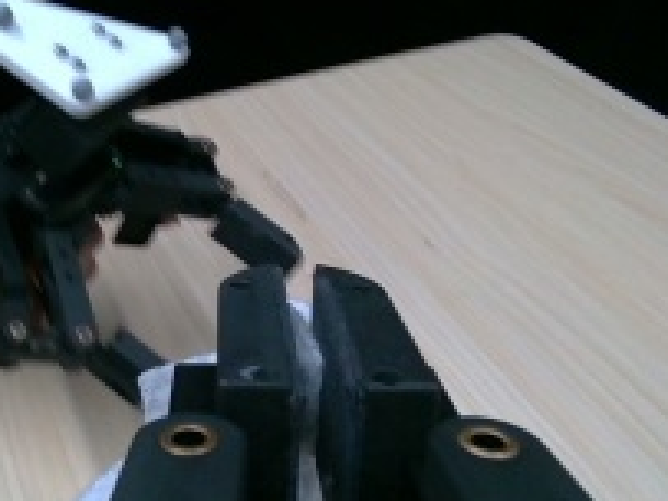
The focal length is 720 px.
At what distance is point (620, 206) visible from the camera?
1.617 ft

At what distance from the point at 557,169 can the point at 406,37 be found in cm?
52.5

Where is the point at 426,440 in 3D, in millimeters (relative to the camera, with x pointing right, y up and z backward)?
(9, -20, -75)

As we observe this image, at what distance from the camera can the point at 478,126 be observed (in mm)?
559

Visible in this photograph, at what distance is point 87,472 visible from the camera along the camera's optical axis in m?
0.299

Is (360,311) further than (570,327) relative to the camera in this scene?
No

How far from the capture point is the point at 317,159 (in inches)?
19.93

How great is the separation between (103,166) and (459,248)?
0.789 ft

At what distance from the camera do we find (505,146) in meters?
0.540

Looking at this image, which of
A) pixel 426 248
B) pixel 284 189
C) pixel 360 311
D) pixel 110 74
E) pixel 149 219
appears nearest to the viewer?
pixel 360 311

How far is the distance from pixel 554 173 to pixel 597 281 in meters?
0.109

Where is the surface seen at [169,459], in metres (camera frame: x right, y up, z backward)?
(-0.015, -0.019, -0.064)

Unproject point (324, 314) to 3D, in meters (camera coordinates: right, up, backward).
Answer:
(-0.002, -0.009, -0.098)

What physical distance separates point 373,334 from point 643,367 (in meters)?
0.337

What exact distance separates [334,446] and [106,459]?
0.254 meters

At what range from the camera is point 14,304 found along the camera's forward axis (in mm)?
232

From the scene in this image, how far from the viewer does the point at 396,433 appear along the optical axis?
75 millimetres

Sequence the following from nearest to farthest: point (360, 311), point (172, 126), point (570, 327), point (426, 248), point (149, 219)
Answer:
point (360, 311), point (149, 219), point (570, 327), point (426, 248), point (172, 126)

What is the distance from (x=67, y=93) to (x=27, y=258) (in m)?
0.067

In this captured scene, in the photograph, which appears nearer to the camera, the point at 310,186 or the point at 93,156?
the point at 93,156

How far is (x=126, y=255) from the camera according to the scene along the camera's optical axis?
41.1 cm

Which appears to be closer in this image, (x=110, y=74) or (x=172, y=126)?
(x=110, y=74)

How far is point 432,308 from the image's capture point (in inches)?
15.85
